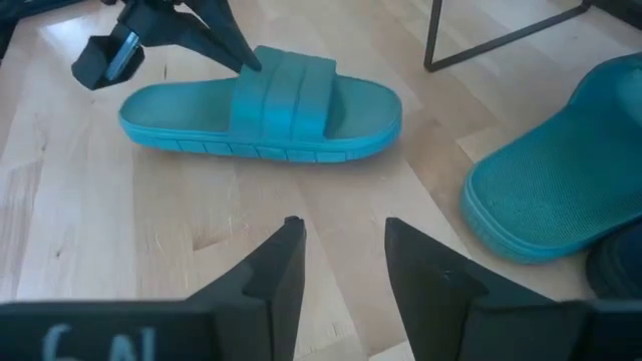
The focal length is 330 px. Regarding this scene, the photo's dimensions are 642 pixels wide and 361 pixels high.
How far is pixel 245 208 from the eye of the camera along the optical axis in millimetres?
274

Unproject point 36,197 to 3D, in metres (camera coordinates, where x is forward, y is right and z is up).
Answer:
(0.312, -0.272, -0.015)

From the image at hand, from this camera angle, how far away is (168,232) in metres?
0.270

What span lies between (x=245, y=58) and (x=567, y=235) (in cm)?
25.3

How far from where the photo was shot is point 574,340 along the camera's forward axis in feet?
0.125

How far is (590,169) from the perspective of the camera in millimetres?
224

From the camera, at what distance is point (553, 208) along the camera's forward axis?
21.2 centimetres

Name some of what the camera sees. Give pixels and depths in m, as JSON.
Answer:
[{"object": "counter", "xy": [100, 231], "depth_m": 0.280}, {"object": "green slide", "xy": [263, 103], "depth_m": 0.249}]

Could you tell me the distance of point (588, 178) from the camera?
0.221m

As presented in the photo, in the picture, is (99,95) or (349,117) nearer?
(349,117)

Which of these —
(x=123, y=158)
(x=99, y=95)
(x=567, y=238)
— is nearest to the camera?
(x=567, y=238)

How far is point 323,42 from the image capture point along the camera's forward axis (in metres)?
0.393

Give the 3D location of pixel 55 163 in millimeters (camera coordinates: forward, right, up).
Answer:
(335, -272, 18)

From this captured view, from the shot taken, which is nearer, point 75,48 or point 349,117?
point 349,117

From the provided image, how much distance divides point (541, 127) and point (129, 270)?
337 mm

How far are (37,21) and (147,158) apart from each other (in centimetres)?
44.1

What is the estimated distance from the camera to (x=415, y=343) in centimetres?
8.4

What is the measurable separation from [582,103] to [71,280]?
0.427 metres
